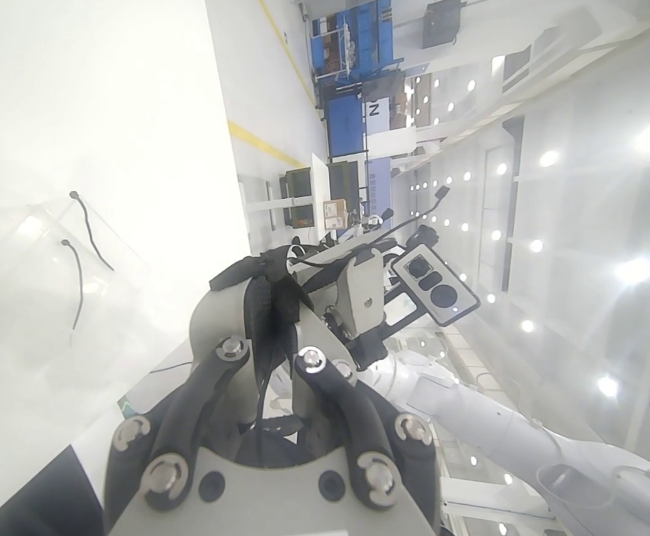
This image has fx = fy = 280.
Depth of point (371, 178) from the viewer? 6.27m
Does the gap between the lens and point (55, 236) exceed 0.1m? yep
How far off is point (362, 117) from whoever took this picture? 5.93m
